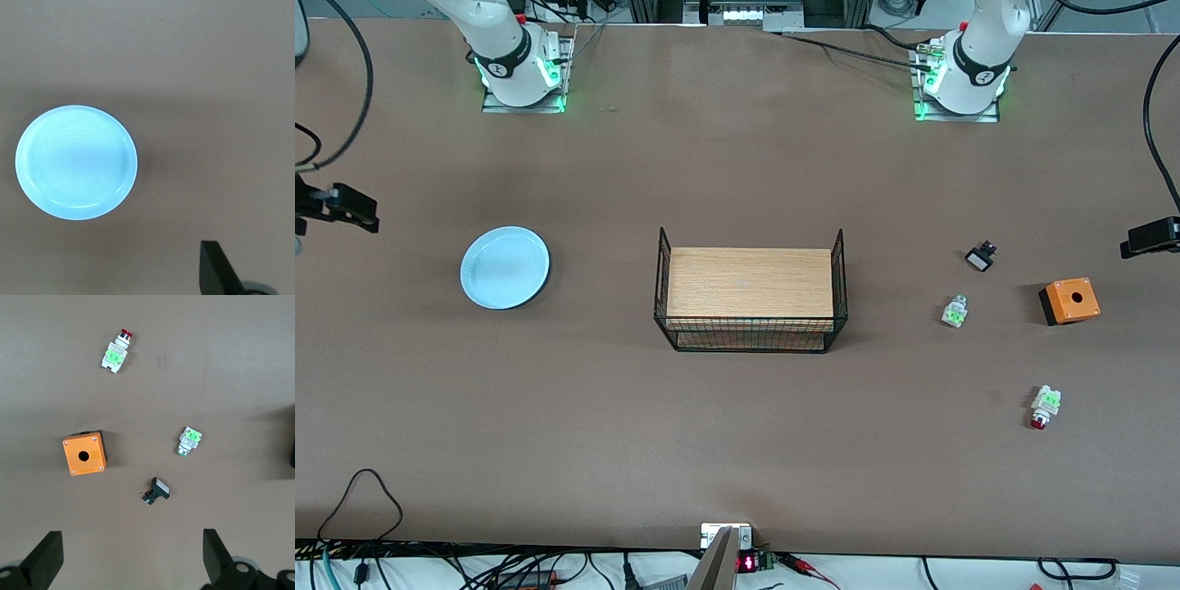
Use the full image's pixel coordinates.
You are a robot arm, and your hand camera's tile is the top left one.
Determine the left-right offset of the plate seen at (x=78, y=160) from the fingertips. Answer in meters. 0.058 meters left
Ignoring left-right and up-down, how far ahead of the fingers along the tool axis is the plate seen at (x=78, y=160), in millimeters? Roughly 383 millimeters
